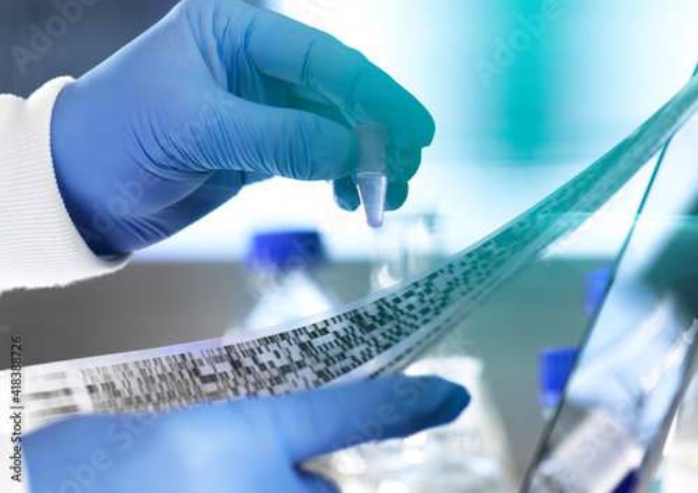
What's the distance to the clear microcentrifuge tube from the camera position?
(A) 34.6 centimeters (B) 15.9 centimeters (C) 75.2 centimeters (D) 163.2 centimeters
(A) 34.6 centimeters

Is the blue latex glove at (232, 439) less than 58 centimeters from the camera?
(A) No (B) Yes
(B) Yes

Report the depth value at the spot at pixel (507, 182).
(A) 34.7 centimeters (B) 69.3 centimeters (C) 17.4 centimeters (D) 8.7 centimeters
(A) 34.7 centimeters

What is the true 3D distance from the clear microcentrifuge tube at (372, 169) to the blue latex glove at (232, 439)?
(A) 39.8 centimeters (B) 11.4 centimeters (C) 6.1 centimeters (D) 21.3 centimeters
(B) 11.4 centimeters

Quick one: depth of the spot at pixel (247, 233)?
(A) 20.8 centimeters (B) 38.5 centimeters
(B) 38.5 centimeters

